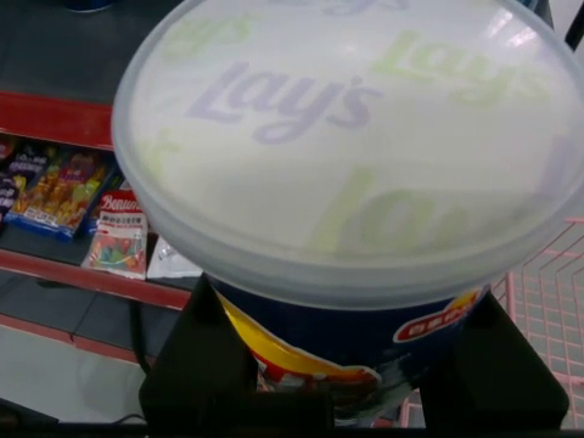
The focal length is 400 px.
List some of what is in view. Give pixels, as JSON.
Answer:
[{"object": "pale clear lid", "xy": [353, 146]}]

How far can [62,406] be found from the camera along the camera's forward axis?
42.31 inches

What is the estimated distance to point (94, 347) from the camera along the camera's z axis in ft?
3.66

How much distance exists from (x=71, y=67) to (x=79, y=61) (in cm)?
1.1

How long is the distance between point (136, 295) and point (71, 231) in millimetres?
174

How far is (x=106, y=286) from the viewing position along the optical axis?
0.75 metres

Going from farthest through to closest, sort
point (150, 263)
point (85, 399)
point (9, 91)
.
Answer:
point (85, 399) → point (150, 263) → point (9, 91)

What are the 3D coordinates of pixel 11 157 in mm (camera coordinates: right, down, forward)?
(-623, -137, 888)

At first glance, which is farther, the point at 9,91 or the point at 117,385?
the point at 117,385

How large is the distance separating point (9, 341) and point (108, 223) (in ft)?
2.42

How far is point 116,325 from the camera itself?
1099 millimetres

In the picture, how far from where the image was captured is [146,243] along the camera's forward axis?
0.73 m

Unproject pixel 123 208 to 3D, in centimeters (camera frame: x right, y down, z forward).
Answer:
(-31.8, -1.9, 75.2)

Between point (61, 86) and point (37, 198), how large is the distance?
537 mm

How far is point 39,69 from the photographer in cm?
37.6

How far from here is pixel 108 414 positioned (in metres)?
1.06

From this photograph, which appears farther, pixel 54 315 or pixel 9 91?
pixel 54 315

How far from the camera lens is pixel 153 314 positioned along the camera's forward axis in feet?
3.63
